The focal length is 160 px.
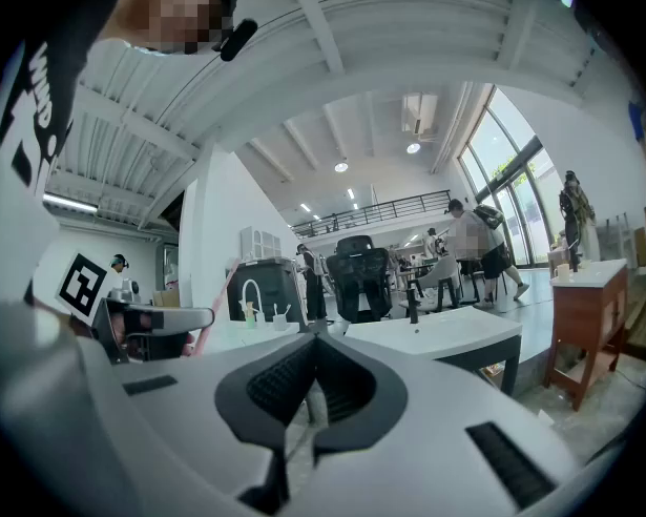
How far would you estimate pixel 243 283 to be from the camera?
145.6 cm

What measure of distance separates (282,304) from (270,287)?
192 millimetres

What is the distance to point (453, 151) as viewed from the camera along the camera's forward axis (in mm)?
4143

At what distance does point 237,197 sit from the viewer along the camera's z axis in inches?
111.89

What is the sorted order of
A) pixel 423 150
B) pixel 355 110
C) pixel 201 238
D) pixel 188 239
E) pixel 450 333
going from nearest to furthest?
1. pixel 450 333
2. pixel 201 238
3. pixel 188 239
4. pixel 355 110
5. pixel 423 150

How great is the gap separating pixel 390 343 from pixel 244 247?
110.70 inches

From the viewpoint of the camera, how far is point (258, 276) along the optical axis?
1444 mm

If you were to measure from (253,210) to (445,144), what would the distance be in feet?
20.741

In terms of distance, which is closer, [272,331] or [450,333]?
[450,333]

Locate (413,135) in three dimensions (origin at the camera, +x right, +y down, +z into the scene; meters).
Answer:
(3.403, -4.617, 4.560)

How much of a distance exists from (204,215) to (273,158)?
18.856 ft

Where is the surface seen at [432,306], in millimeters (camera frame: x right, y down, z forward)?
(830, 365, 1043)

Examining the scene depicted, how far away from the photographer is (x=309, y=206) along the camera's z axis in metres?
7.433

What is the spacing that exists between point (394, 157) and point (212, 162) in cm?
720.2

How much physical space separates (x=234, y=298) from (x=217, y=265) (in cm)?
39.0

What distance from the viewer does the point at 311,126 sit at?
4.723 meters

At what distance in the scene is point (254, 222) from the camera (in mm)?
3238

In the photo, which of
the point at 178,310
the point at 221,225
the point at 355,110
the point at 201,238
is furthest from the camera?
the point at 355,110

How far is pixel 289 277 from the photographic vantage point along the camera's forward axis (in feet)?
5.202

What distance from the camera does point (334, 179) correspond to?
6.592 m

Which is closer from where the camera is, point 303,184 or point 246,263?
point 246,263

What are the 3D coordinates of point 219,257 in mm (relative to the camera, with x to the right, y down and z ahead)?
(-961, -3, 1309)
